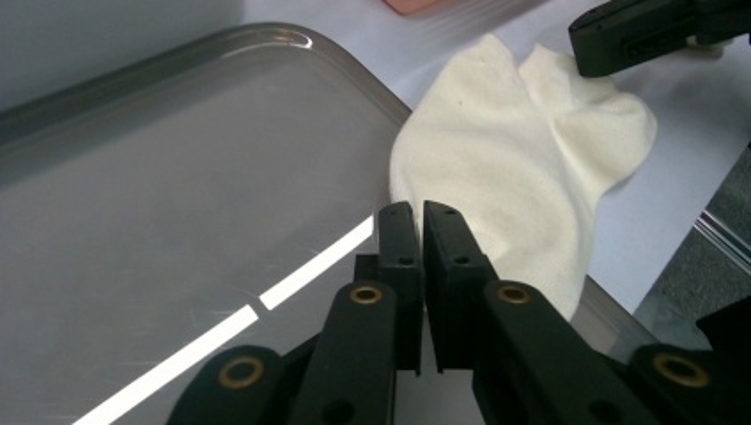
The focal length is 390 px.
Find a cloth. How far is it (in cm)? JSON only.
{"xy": [523, 139], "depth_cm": 13.3}
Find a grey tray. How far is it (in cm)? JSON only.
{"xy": [193, 170], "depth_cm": 12.4}
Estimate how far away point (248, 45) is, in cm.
15.4
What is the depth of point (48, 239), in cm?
10.6
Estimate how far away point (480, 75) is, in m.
0.142
